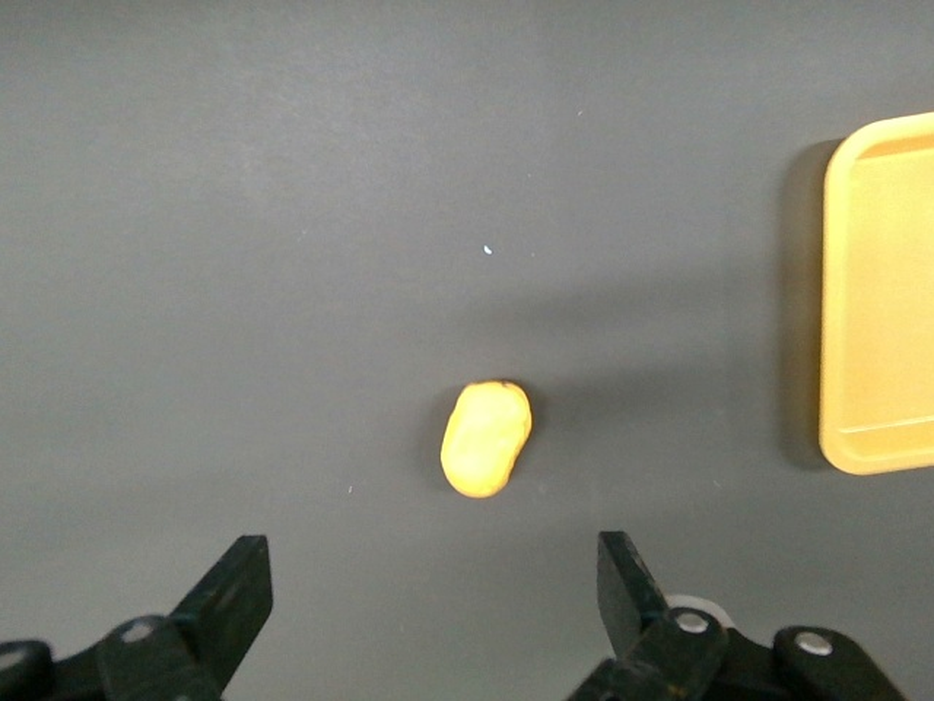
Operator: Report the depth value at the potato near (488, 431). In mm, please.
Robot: roughly 422 mm
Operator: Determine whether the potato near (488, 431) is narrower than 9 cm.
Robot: yes
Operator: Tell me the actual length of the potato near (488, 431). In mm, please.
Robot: roughly 92 mm
